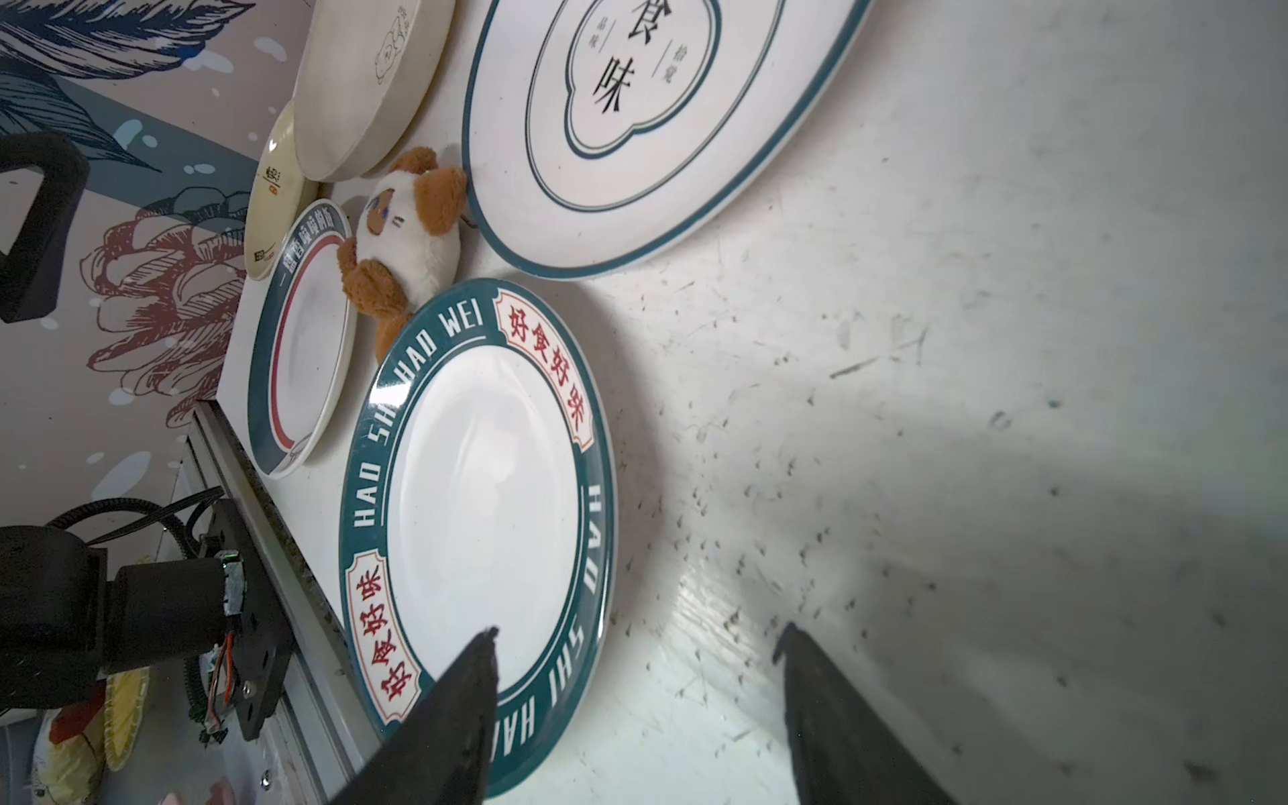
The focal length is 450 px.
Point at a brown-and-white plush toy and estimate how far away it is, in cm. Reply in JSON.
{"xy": [400, 258], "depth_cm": 20.1}
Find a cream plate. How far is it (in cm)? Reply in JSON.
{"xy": [373, 51], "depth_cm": 33.1}
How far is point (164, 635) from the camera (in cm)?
29.4
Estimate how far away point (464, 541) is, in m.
0.193
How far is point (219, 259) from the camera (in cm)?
51.4
